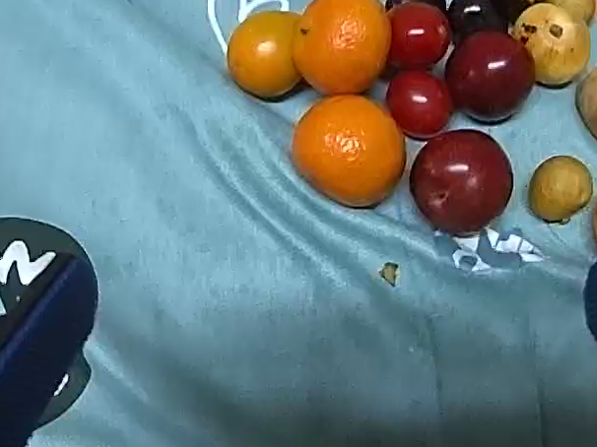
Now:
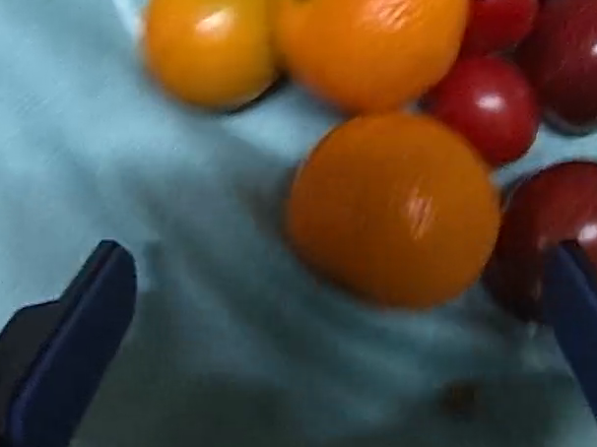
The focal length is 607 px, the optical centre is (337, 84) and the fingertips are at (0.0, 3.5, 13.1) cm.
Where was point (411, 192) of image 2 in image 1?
[346, 136]
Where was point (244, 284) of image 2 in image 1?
[269, 190]
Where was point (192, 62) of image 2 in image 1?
[252, 70]
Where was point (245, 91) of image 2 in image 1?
[281, 87]
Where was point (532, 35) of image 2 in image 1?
[451, 59]
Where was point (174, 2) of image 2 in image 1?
[243, 37]
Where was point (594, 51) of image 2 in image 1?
[488, 68]
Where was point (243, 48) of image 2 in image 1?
[278, 63]
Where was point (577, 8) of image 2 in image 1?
[481, 42]
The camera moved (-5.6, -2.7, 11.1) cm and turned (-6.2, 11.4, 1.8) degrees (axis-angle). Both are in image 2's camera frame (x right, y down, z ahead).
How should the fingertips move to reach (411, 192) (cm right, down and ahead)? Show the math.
Same point in image 1: (346, 136)
Lens distortion: small
With the camera's turn undone = (346, 136) rotated by (6.2, -11.4, -1.8) degrees = (225, 72)
Shift in x = 225 − 411 = -186 px
Pixels from centre = 225 − 337 = -112 px
Depth = (focal length × move right − pixels from centre × move ahead) / shift = (607 × (-5.6) − (-112) × 11.1) / (-186) = (-3399.2 − (-1243.2)) / (-186) = -2156 / (-186) = 11.6 cm
Right of the camera = (x − centre x) × depth / focal length = (411 − 337) × 11.6 / 607 = 1.4 cm
Down from the camera = (y − centre y) × depth / focal length = (192 − 84) × 11.6 / 607 = 2.1 cm
Offset = (right, down, depth) − fingertips = (1.4, 2.1, 11.6) − (0.0, 3.5, 13.1) = (1.4, -1.4, -1.5) cm
Between the fingers? maybe
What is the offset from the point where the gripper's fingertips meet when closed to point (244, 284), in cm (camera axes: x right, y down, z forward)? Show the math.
Same point in image 1: (269, 190)
Lens distortion: small
With the camera's turn undone = (269, 190) rotated by (6.2, -11.4, -1.8) degrees = (146, 130)
Shift in y = 130 − 284 = -154 px
Pixels from centre = 130 − 84 = 46 px
Depth = (focal length × move down − pixels from centre × move ahead) / shift = (607 × (-2.7) − 46 × 11.1) / (-154) = (-1638.9 − 510.6) / (-154) = -2149.5 / (-154) = 14.0 cm
Right of the camera ≈ -2.2 cm
Down from the camera ≈ 4.8 cm
Offset = (right, down, depth) − fingertips = (-2.2, 4.8, 14.0) − (0.0, 3.5, 13.1) = (-2.2, 1.3, 0.9) cm
Between the fingers? maybe
